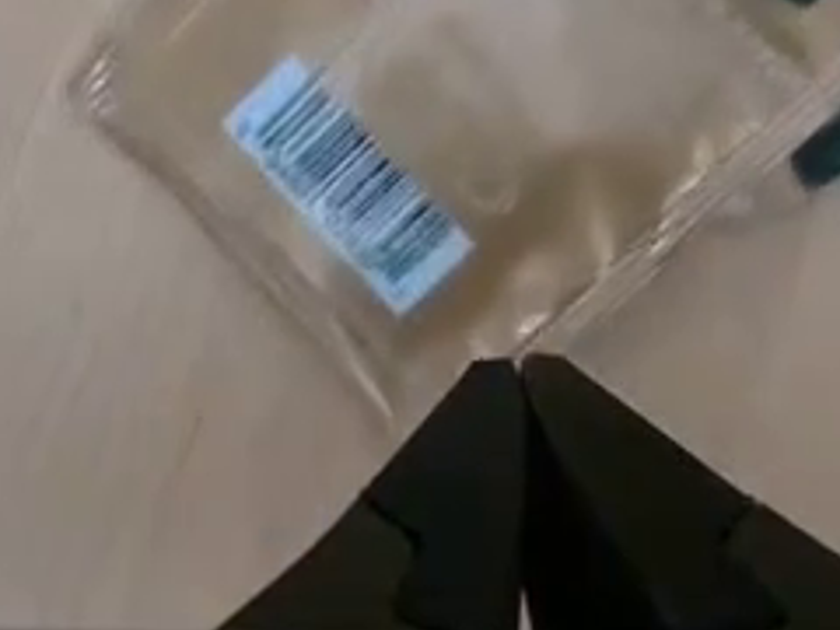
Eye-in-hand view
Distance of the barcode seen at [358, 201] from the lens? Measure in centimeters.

13.9

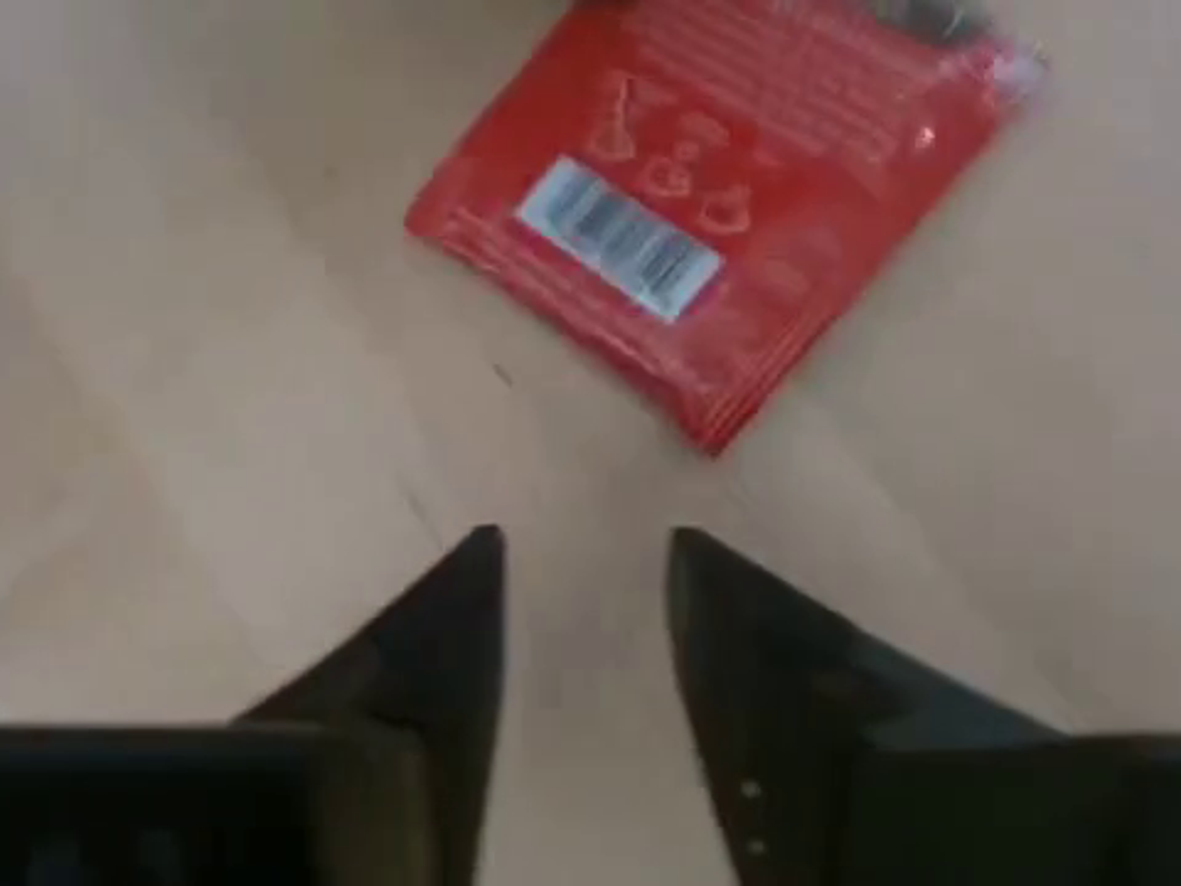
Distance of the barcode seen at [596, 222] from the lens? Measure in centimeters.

12.1

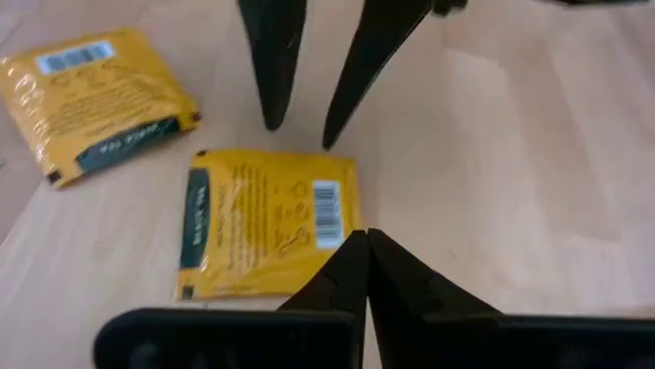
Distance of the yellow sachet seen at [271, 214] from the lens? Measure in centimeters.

13.9

